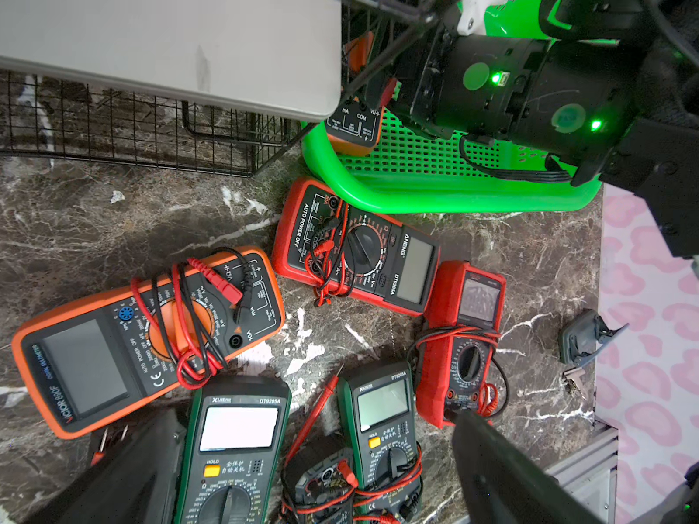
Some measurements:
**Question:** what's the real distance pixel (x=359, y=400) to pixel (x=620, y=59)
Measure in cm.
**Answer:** About 29.5 cm apart.

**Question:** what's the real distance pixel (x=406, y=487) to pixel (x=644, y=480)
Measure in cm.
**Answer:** About 60.6 cm apart.

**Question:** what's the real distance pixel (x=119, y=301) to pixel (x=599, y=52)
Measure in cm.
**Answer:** About 30.7 cm apart.

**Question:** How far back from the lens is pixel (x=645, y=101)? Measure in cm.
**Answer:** 15.4 cm from the camera.

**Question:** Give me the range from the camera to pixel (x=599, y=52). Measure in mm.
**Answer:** Roughly 165 mm from the viewpoint.

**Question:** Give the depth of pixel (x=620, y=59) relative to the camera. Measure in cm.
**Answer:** Maybe 16.2 cm.

